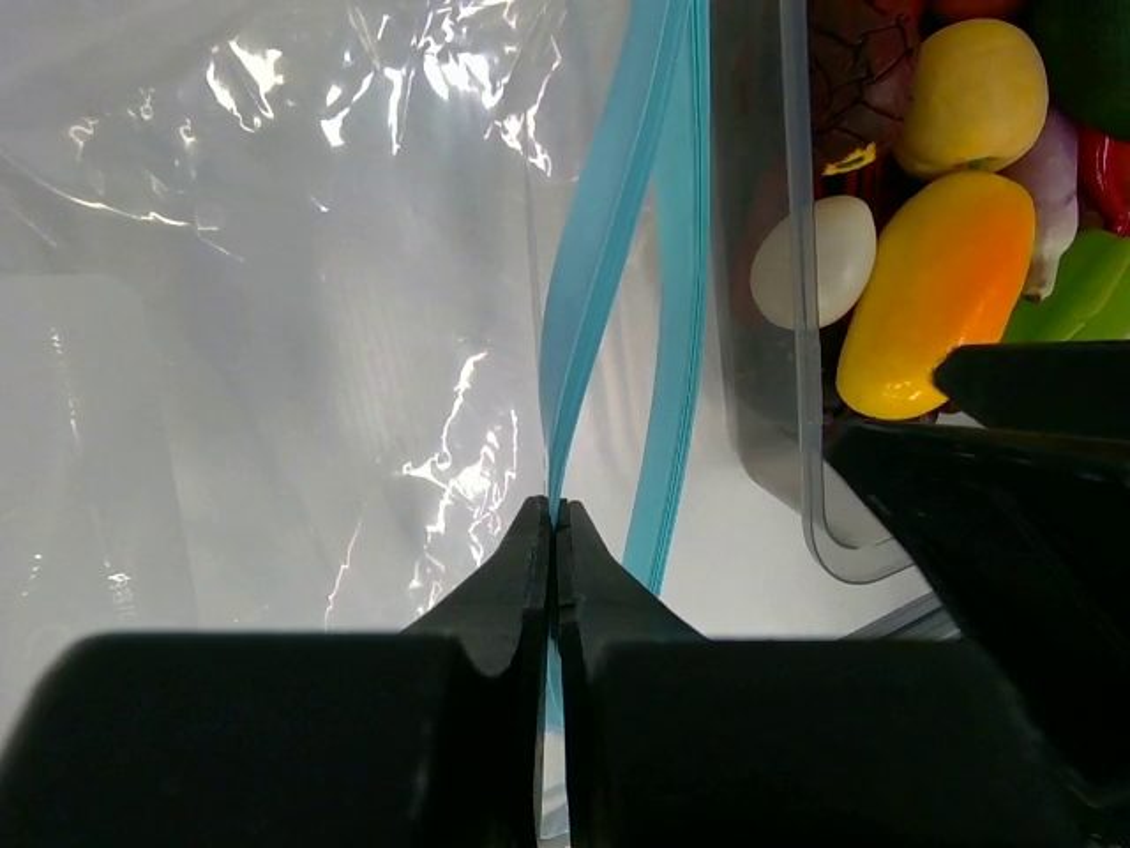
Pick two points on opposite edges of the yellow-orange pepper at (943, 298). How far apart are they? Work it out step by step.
True size: about 5.9 cm
Endpoints: (873, 275), (1007, 320)
Size in pixels = sqrt((1007 - 873)^2 + (320 - 275)^2) = 141 px
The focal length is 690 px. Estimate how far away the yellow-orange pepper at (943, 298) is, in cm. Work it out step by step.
Distance = focal length * true size / size in pixels = 690 * 5.9 / 141 = 28.9 cm
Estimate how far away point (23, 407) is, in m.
0.235
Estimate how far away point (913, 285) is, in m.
0.285
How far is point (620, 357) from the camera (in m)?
0.330
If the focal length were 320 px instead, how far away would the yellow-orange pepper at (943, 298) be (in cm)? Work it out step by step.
Distance = focal length * true size / size in pixels = 320 * 5.9 / 141 = 13.4 cm
